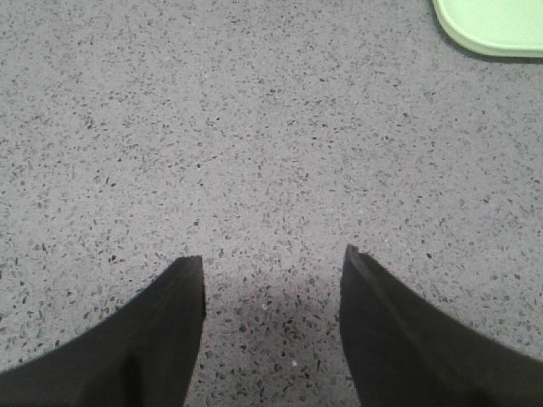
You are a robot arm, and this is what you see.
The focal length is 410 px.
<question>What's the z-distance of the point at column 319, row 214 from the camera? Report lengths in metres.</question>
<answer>approx. 0.208 m</answer>
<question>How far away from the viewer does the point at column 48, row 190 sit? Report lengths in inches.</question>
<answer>approx. 8.1 in</answer>
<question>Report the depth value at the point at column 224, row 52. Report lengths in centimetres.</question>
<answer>approx. 25.8 cm</answer>
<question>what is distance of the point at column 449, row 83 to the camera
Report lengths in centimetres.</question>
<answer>approx. 25.6 cm</answer>
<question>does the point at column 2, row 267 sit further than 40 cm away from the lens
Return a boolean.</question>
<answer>false</answer>
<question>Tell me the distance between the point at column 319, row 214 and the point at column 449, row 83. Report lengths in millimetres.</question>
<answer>approx. 124 mm</answer>
